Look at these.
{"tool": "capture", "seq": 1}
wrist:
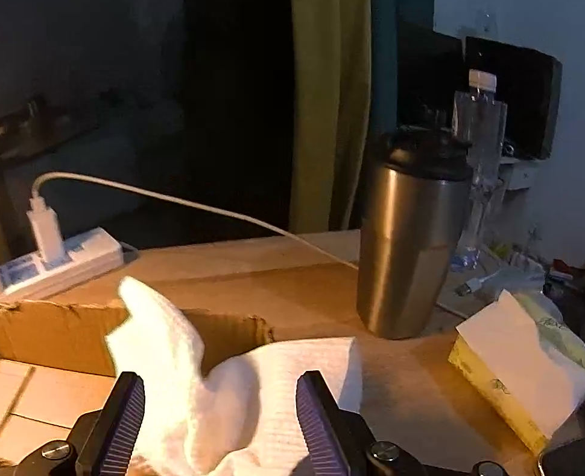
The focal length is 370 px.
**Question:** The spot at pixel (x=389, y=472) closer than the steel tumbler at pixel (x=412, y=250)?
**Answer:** Yes

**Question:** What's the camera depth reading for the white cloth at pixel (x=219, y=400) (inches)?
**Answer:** 7.0 inches

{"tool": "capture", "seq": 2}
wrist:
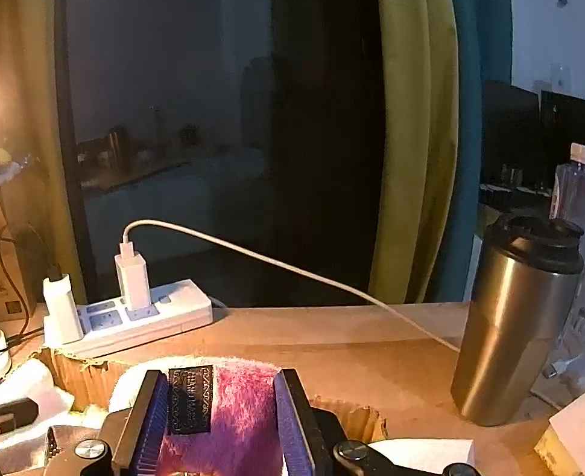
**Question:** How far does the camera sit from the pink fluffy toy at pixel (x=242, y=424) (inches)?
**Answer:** 4.2 inches

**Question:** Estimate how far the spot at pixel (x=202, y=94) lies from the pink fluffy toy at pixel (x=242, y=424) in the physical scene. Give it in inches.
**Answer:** 26.4 inches

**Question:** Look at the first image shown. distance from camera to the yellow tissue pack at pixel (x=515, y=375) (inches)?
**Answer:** 8.7 inches

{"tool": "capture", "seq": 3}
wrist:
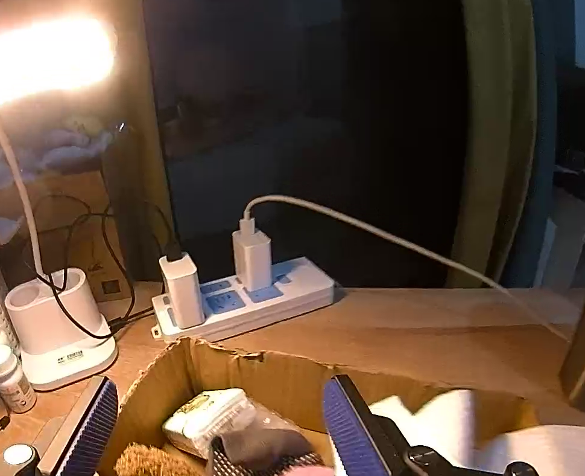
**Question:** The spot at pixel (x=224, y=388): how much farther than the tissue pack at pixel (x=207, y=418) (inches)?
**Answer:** 2.5 inches

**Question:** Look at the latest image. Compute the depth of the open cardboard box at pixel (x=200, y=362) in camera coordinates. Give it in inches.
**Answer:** 10.2 inches

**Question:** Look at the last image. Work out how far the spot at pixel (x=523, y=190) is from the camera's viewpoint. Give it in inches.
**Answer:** 30.7 inches

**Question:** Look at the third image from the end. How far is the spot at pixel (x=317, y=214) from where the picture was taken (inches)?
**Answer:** 36.5 inches

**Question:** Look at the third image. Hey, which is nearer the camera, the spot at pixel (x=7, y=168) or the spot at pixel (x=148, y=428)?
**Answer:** The spot at pixel (x=148, y=428)

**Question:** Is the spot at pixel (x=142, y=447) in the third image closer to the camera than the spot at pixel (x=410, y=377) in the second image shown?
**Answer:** Yes

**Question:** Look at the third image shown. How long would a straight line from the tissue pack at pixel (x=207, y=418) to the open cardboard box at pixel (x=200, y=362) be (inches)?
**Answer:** 2.6 inches

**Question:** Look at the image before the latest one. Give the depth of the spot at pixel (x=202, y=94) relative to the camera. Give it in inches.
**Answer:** 26.2 inches

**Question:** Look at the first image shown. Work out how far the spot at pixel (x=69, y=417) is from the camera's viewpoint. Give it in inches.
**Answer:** 8.3 inches

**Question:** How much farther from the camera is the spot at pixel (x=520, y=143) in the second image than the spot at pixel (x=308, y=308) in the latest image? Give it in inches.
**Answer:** 34.4 inches

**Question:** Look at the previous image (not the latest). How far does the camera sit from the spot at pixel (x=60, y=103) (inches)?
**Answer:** 16.4 inches

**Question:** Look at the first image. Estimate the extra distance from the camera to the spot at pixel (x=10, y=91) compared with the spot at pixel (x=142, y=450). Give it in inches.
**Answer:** 12.3 inches

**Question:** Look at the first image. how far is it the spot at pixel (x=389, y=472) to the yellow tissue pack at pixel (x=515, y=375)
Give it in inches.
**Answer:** 8.4 inches

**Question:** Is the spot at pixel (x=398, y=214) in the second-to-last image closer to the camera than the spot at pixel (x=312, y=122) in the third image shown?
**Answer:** No

